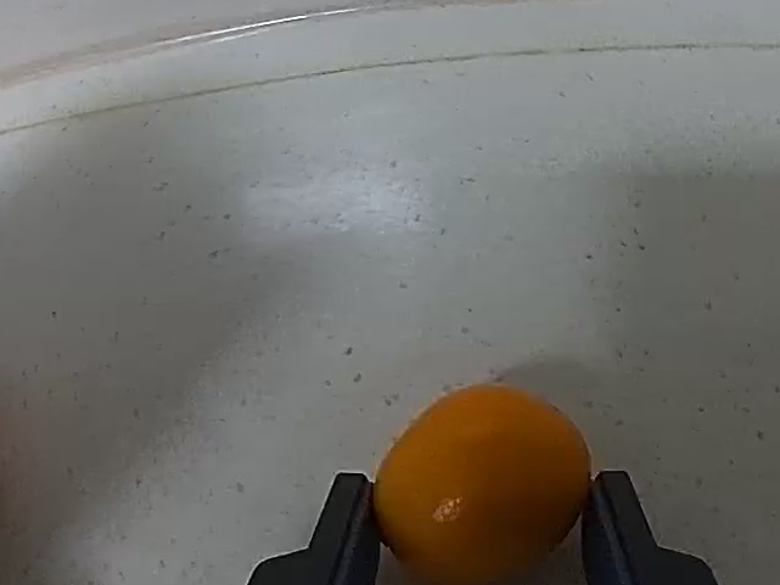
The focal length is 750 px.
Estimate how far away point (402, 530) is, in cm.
11.0
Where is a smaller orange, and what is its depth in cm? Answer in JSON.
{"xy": [484, 478], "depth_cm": 10.6}
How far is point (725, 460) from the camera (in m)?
0.13
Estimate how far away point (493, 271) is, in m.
0.16
